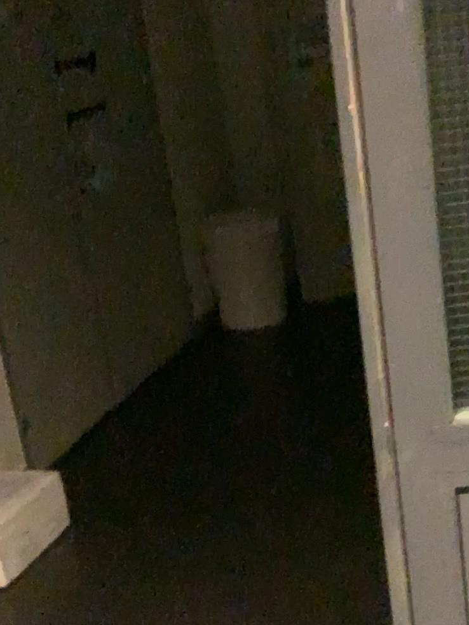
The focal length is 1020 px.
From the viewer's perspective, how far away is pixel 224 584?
2846mm

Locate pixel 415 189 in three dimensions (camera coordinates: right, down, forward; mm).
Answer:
(190, -130, 1069)

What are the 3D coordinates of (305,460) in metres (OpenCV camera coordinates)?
(0.25, 0.52, 3.55)

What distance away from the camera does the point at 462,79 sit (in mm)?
1054

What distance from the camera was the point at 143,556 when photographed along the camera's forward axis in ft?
10.1

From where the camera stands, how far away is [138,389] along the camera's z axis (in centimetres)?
454

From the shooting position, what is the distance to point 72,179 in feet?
13.5

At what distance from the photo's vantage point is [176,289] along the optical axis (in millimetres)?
4975

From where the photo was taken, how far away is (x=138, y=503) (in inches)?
135

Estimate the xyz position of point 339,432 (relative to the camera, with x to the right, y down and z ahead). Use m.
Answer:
(0.38, 0.44, 3.75)

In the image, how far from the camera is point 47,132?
3944 mm

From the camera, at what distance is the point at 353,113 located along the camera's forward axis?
1049 millimetres
